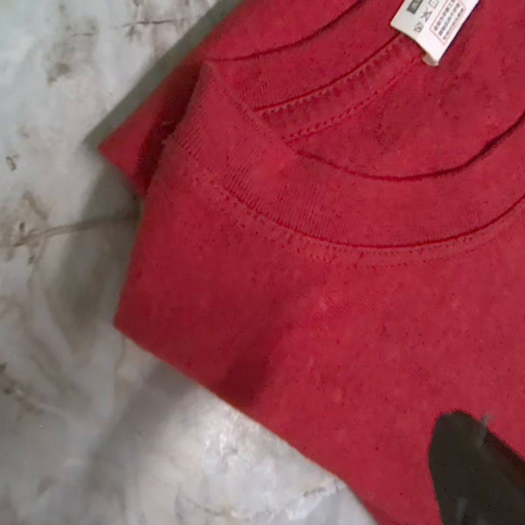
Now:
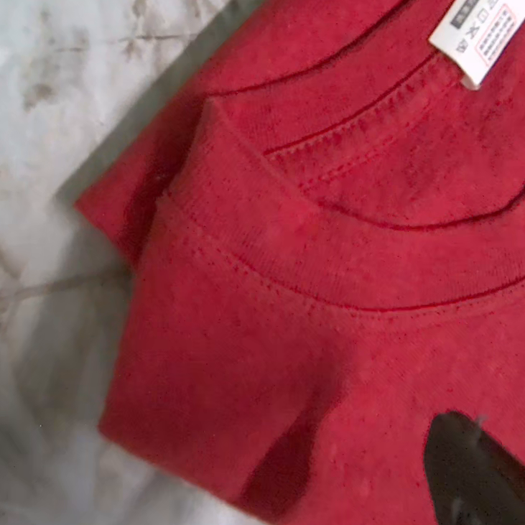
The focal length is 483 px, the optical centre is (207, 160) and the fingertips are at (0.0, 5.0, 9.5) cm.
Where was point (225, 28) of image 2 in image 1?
[220, 11]
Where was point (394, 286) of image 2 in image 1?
[364, 226]
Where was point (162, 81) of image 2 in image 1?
[163, 58]
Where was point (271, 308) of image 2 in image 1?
[256, 234]
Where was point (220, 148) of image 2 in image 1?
[214, 100]
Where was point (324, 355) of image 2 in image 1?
[302, 279]
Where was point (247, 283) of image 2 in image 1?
[236, 212]
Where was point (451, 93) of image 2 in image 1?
[414, 69]
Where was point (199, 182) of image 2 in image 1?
[196, 127]
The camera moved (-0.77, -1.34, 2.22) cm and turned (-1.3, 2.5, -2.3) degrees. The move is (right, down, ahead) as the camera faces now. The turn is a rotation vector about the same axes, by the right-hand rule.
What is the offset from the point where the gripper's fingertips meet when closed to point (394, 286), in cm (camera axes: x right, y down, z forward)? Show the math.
Same point in image 1: (364, 226)
Lens distortion: small
Corrected for the turn = (364, 226) rotated by (1.3, -2.5, 2.3) degrees = (338, 220)
Parallax in y = 220 - 286 = -66 px
Pixels from centre = 220 - 160 = 60 px
Depth = (focal length · move down - pixels from centre · move ahead) / parallax = (483 · (-1.34) - 60 · 2.22) / (-66) = (-647.22 - 133.2) / (-66) = -780.42 / (-66) = 11.8 cm
Right of the camera ≈ 4.6 cm
Down from the camera ≈ 2.9 cm
Offset = (right, down, depth) - fingertips = (4.6, 2.9, 11.8) - (0.0, 5.0, 9.5) = (4.6, -2.1, 2.3) cm
Between the fingers? no
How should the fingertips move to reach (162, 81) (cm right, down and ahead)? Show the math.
Same point in image 1: (163, 58)
Lens distortion: small
Corrected for the turn = (163, 58) rotated by (1.3, -2.5, 2.3) degrees = (146, 44)
Parallax in y = 44 - 81 = -37 px
Pixels from centre = 44 - 160 = -116 px
Depth = (focal length · move down - pixels from centre · move ahead) / parallax = (483 · (-1.34) - (-116) · 2.22) / (-37) = (-647.22 - (-257.52)) / (-37) = -389.7 / (-37) = 10.5 cm
Right of the camera = (x - centre x) · depth / focal length = (162 - 207) · 10.5 / 483 = -1.0 cm
Down from the camera = (y - centre y) · depth / focal length = (81 - 160) · 10.5 / 483 = -1.7 cm
Offset = (right, down, depth) - fingertips = (-1.0, -1.7, 10.5) - (0.0, 5.0, 9.5) = (-1.0, -6.7, 1.0) cm
Between the fingers? no
